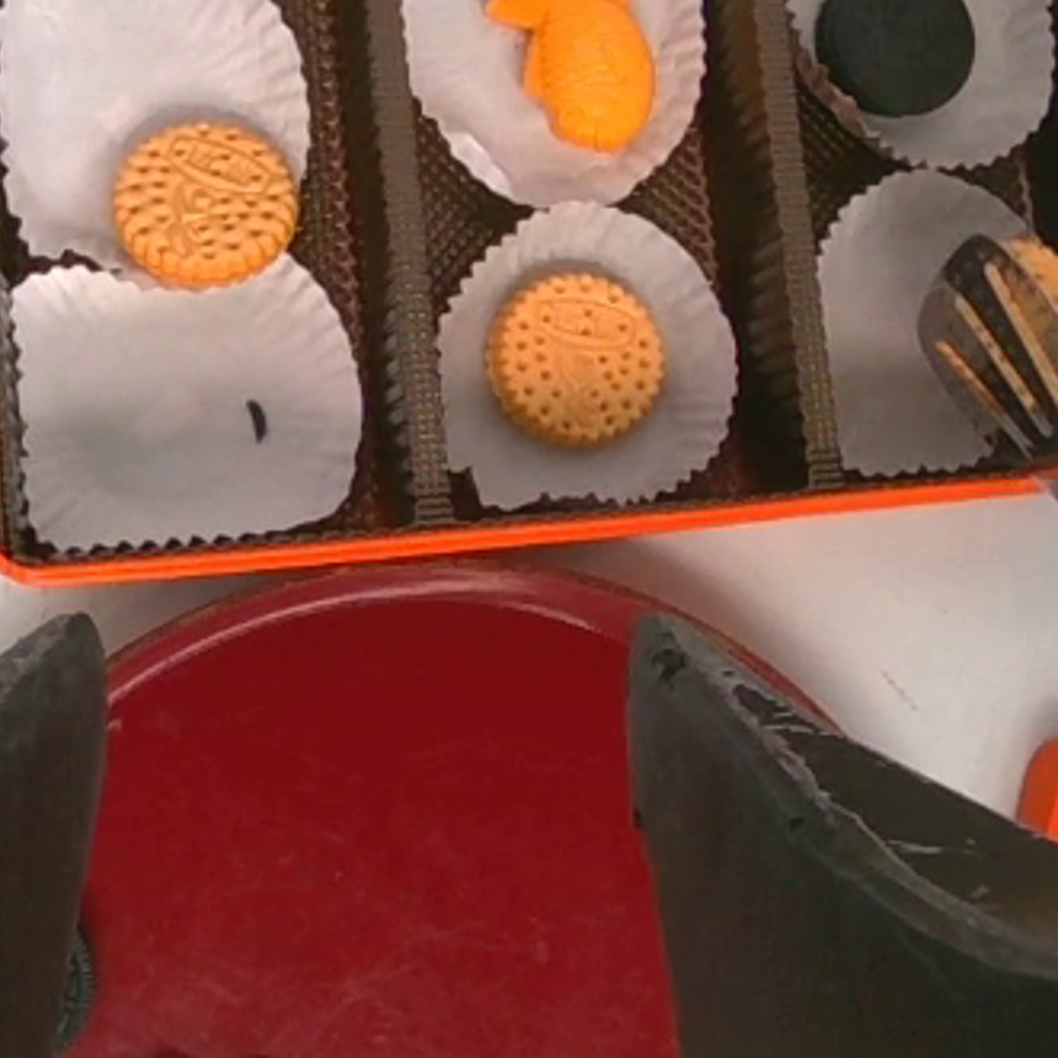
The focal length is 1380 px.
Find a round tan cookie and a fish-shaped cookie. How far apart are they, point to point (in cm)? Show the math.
Round tan cookie: at (199, 206), depth ≈ 35.5 cm
Fish-shaped cookie: at (576, 30), depth ≈ 38.2 cm
Offset in the image plane ≈ 11.5 cm
Depth offset = 38.2 − 35.5 = 2.7 cm
Straight-line distance = √(offset in the image plane² + depth offset²) = √(11.5² + 2.7²) = 11.8 cm
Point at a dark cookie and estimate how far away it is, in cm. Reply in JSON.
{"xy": [896, 36], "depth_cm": 40.0}
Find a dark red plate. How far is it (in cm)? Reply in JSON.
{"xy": [394, 800], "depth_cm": 36.7}
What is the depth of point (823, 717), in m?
0.366
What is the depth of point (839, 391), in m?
0.389
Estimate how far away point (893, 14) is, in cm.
40.1
